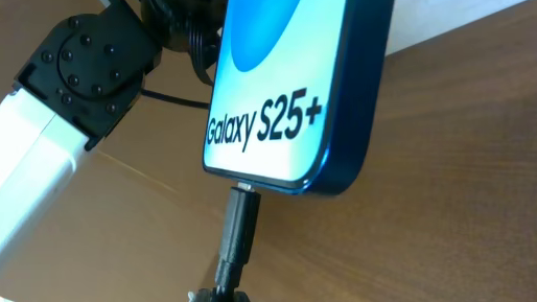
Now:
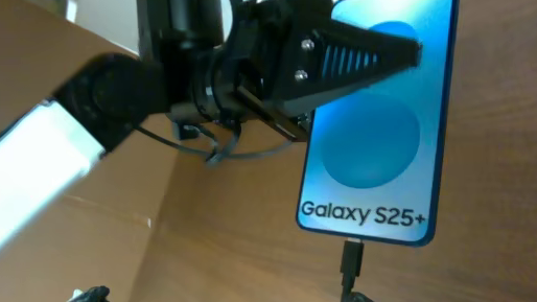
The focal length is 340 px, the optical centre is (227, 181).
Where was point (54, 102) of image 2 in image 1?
moved
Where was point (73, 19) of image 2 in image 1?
hidden
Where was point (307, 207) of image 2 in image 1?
moved
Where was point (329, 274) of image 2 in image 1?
out of view
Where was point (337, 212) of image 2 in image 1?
moved
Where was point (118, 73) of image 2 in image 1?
moved
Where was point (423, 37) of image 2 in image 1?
out of view
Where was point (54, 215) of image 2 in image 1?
[142, 197]
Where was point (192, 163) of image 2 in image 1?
hidden
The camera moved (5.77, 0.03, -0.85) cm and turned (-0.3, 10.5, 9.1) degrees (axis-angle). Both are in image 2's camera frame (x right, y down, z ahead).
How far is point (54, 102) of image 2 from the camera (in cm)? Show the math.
Match in image 1: it moved, so can't triangulate
Depth by eye ≈ 23.5 cm
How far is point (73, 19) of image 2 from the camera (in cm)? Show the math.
Match in image 1: hidden, so can't triangulate
Depth by eye ≈ 85.8 cm
